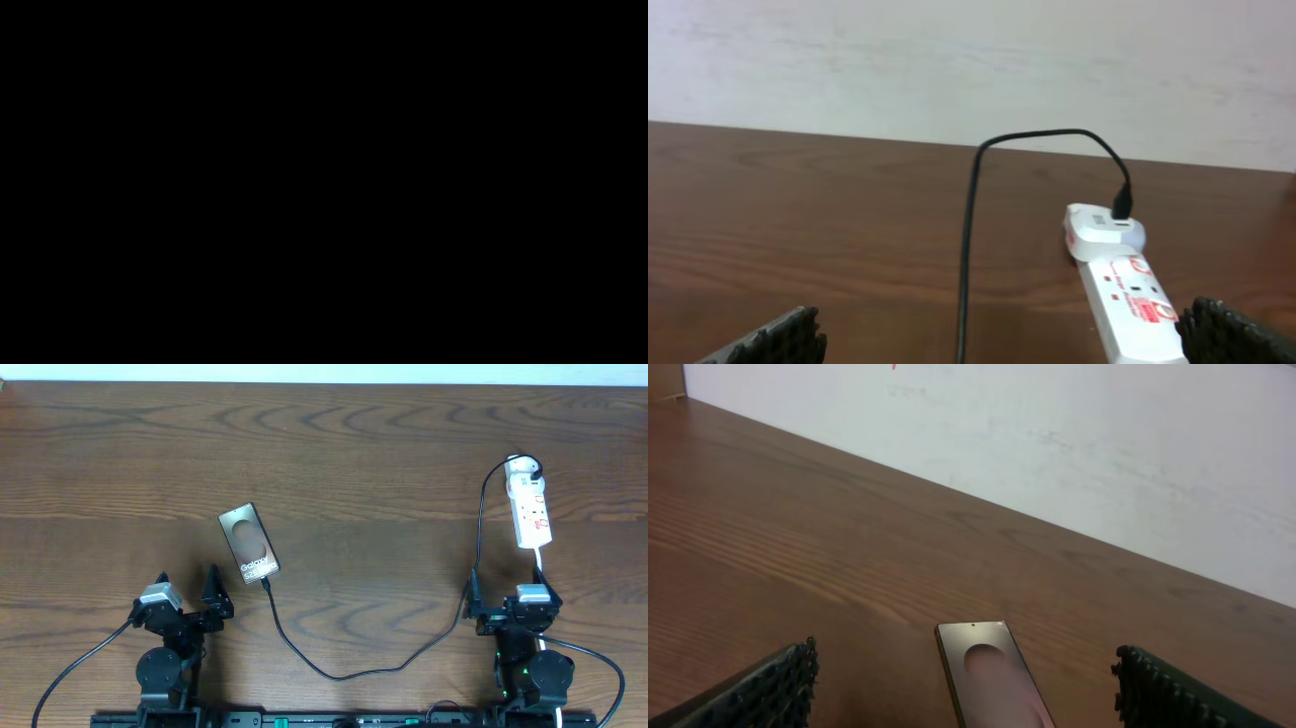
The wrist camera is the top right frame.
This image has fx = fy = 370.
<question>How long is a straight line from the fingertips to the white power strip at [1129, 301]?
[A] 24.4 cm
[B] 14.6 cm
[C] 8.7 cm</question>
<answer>A</answer>
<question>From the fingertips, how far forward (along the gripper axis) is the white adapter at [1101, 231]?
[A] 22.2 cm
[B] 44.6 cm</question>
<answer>A</answer>
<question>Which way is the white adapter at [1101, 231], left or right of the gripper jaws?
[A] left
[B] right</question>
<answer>B</answer>
